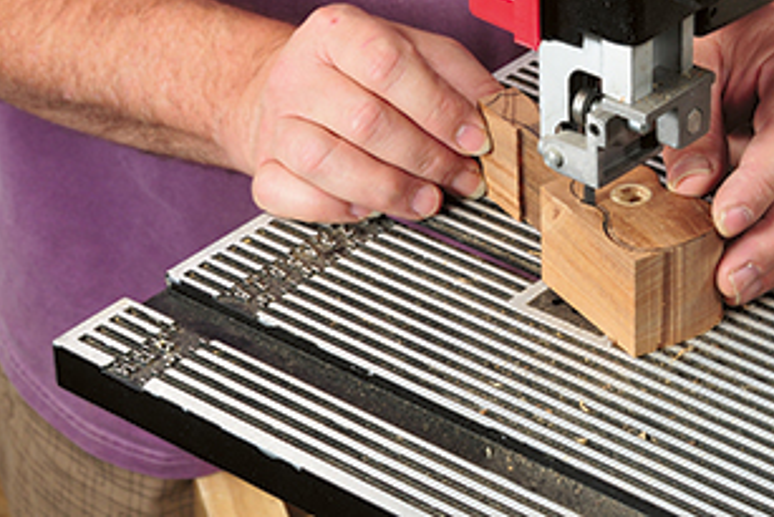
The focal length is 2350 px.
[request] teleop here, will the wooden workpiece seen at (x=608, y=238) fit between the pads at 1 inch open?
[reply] No
